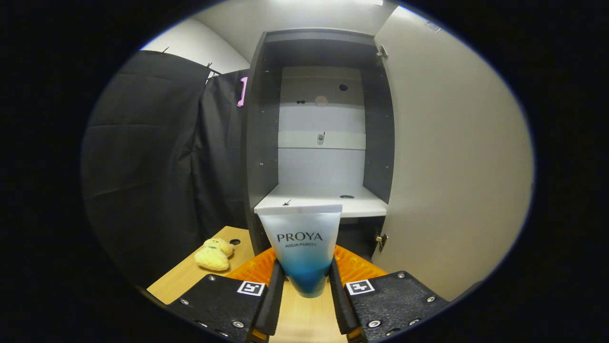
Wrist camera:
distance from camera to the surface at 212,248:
17.3 inches
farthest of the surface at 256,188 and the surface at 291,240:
The surface at 256,188
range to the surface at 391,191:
13.3 inches
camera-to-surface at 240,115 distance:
33.6 inches
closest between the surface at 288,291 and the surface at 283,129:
The surface at 288,291
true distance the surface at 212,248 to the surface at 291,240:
21.8 inches
